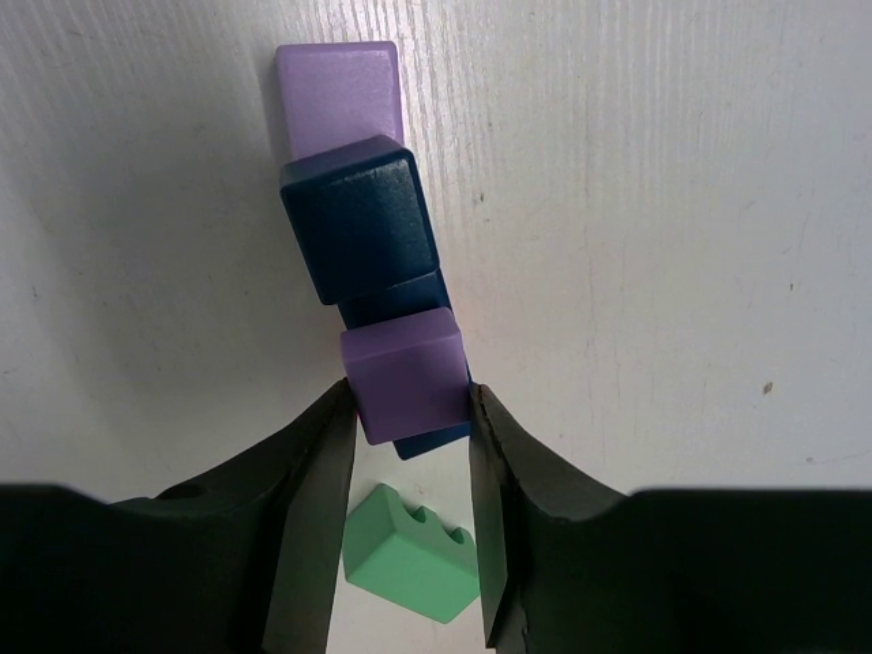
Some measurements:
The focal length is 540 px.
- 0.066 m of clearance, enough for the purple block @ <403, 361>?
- yes
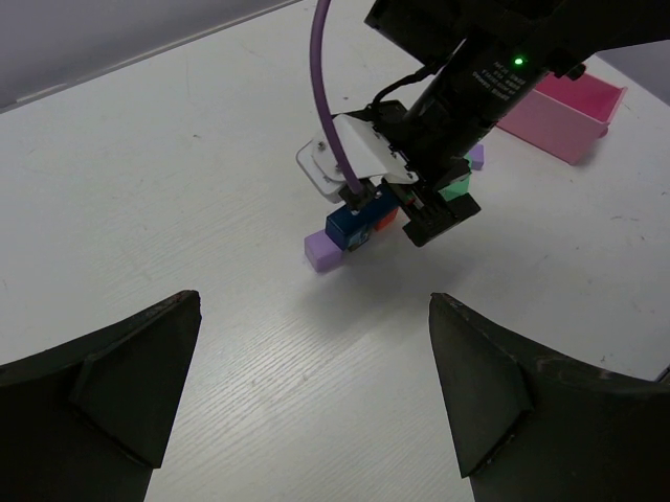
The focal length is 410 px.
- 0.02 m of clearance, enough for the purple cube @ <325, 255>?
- no
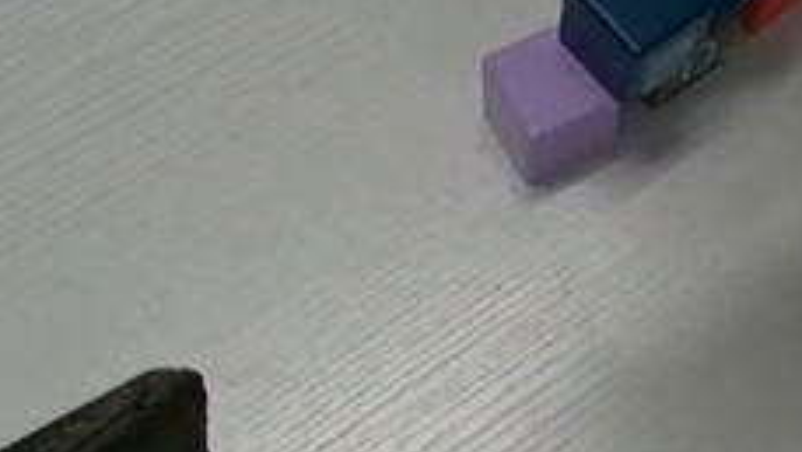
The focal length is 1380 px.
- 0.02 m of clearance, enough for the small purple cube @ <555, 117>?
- no
